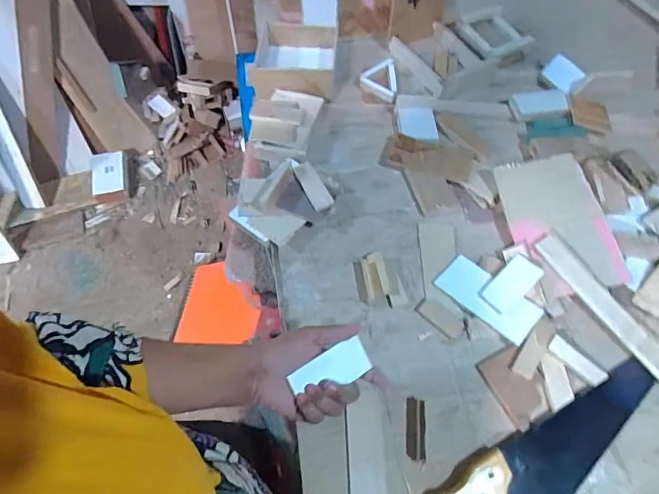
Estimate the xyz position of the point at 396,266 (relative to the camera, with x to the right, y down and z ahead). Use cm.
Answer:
(9.8, 2.8, 62.7)

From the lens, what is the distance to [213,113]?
1.55 metres

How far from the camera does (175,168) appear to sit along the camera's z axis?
156.7 cm

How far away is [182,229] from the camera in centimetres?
146.3

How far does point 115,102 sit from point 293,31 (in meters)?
0.93

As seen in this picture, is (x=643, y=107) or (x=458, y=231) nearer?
(x=458, y=231)

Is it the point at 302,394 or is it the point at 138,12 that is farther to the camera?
the point at 138,12

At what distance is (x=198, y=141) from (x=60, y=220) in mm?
538

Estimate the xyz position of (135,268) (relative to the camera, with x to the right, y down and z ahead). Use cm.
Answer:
(-63.3, 7.1, 139.3)

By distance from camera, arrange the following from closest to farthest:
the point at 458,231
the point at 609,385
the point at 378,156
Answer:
the point at 609,385, the point at 458,231, the point at 378,156

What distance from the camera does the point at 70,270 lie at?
1.36m

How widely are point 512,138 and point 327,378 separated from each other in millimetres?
556

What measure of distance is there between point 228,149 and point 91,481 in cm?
148.4

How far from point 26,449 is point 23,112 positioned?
1522 millimetres

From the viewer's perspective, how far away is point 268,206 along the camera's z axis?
0.64 meters

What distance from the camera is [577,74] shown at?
2.540ft

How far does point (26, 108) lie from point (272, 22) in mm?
1014

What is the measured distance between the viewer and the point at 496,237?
642mm

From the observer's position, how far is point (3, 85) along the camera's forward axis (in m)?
1.29

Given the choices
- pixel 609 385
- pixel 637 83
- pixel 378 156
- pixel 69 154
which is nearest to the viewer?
pixel 609 385

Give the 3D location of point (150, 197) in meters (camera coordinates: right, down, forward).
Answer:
(-0.639, -0.178, 1.524)

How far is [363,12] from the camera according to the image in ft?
3.04

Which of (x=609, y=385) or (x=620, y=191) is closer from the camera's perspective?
(x=609, y=385)
